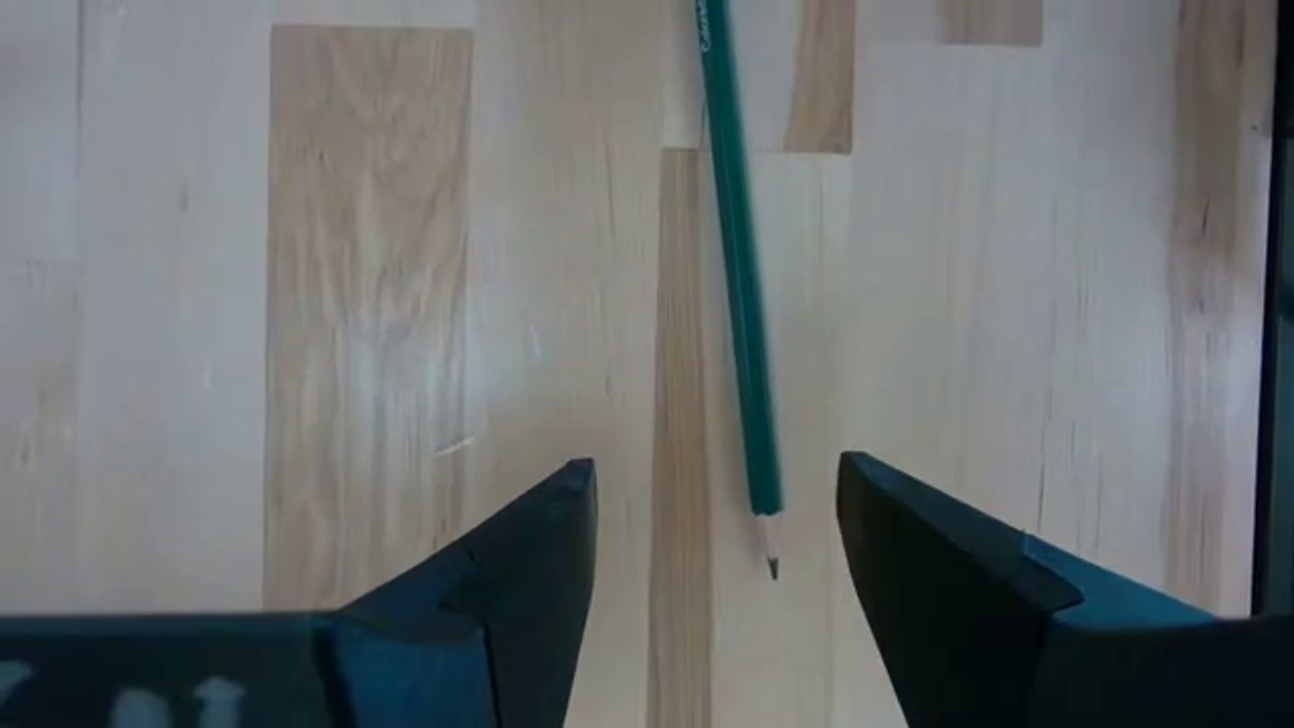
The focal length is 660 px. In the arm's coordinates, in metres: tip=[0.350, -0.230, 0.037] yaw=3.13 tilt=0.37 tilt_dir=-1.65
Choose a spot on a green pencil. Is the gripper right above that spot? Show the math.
Green pencil: pixel (749, 362)
Going straight down, the gripper lands at: (693, 460)
Gap right in the image ≈ 0.013 m
Gap up in the image ≈ 0.022 m
Image right, in the arm's axes = (cos(yaw), sin(yaw)) = (cos(3.13), sin(3.13)) = (-1.000, 0.012)
Image up, in the arm's axes = (-sin(yaw), cos(yaw)) = (-0.012, -1.000)
Move = gap right × image right + gap up × image up = 0.013 × (-1.000, 0.012) + 0.022 × (-0.012, -1.000) = (-0.013, -0.022) m
New position = tip + move = (0.350, -0.230) + (-0.013, -0.022) = (0.337, -0.252) m
Length of the move = √((-0.013)² + (-0.022)²) = 0.026 m
Lined up (within 0.02 m)? 0.026 ≥ 0.02, so no
